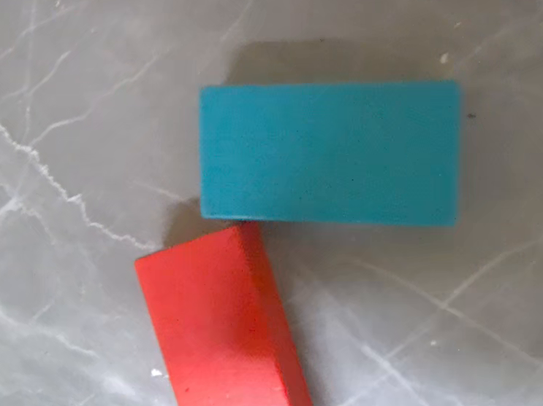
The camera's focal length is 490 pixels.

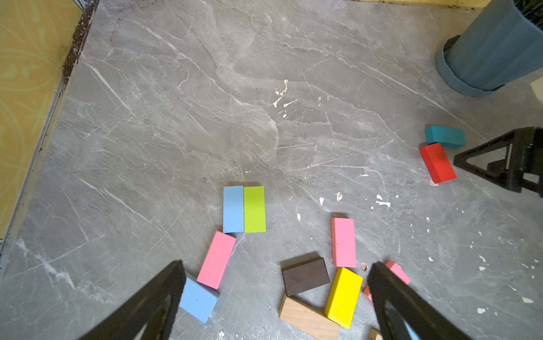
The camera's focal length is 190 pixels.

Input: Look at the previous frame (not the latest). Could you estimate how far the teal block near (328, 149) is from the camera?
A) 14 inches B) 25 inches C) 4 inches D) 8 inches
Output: C
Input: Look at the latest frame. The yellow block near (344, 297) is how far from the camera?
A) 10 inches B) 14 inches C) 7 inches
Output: A
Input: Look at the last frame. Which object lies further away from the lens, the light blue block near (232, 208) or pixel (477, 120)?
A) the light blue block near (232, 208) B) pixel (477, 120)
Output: B
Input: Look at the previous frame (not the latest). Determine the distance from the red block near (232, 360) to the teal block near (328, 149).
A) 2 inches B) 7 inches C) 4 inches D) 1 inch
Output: A
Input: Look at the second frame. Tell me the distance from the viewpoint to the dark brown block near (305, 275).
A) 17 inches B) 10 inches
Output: B
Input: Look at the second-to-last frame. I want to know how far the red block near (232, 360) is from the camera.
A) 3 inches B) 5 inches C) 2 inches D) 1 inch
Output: B
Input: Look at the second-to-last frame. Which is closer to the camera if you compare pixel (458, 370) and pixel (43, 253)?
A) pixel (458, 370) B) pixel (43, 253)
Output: A
